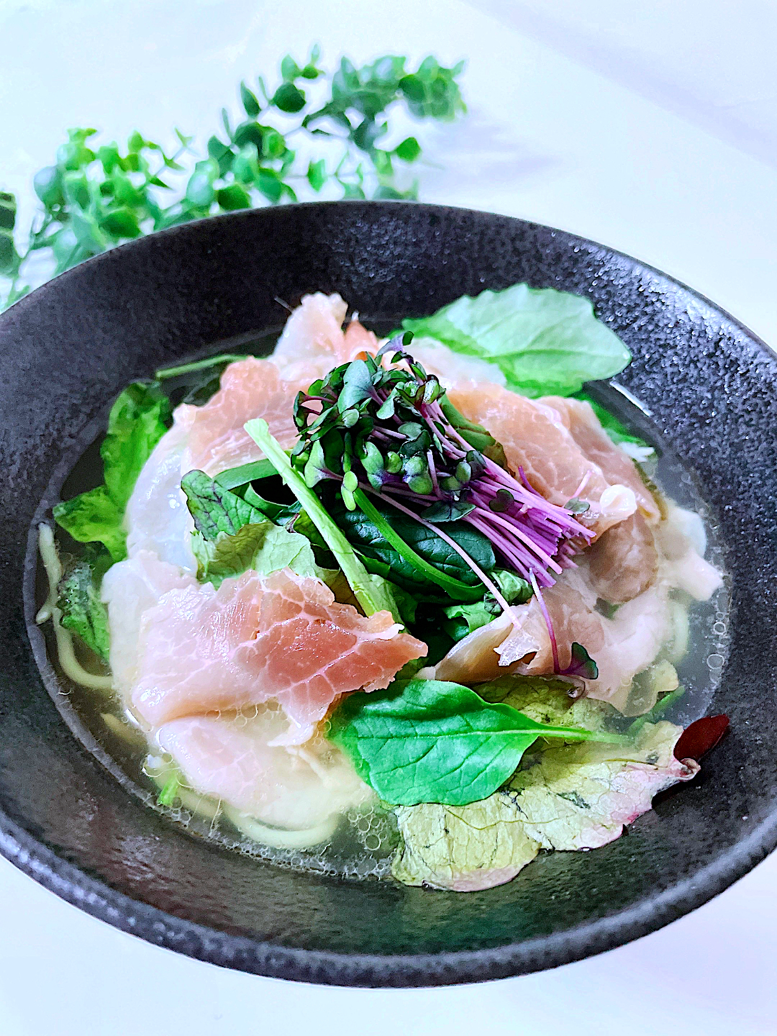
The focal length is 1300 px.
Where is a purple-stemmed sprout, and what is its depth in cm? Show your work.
Pixel: (429, 461)
Edges: (311, 386), (574, 552)
Apparent span = √((574 − 311)² + (552 − 386)²) = 311 px
Real span ≈ 7.3 cm
Distance from the camera = focal length × real span ÷ apparent span = 1300 × 7.3 ÷ 311 = 30.5 cm
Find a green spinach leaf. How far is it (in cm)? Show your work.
Pixel: (437, 742)
Edges: (330, 736), (620, 740)
Apparent span = √((620 − 330)² + (740 − 736)²) = 290 px
Real span ≈ 6.3 cm
Distance from the camera = focal length × real span ÷ apparent span = 1300 × 6.3 ÷ 290 = 28.2 cm
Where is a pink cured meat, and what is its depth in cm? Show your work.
Pixel: (262, 649)
Edges: (140, 656), (424, 643)
Apparent span = √((424 − 140)² + (656 − 643)²) = 284 px
Real span ≈ 6.3 cm
Distance from the camera = focal length × real span ÷ apparent span = 1300 × 6.3 ÷ 284 = 28.8 cm
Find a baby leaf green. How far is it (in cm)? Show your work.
Pixel: (530, 338)
Edges: (404, 321), (630, 358)
Apparent span = √((630 − 404)² + (358 − 321)²) = 229 px
Real span ≈ 6.5 cm
Distance from the camera = focal length × real span ÷ apparent span = 1300 × 6.5 ÷ 229 = 36.9 cm
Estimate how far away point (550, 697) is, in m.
0.300
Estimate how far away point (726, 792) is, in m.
0.277
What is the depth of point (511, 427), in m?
0.332
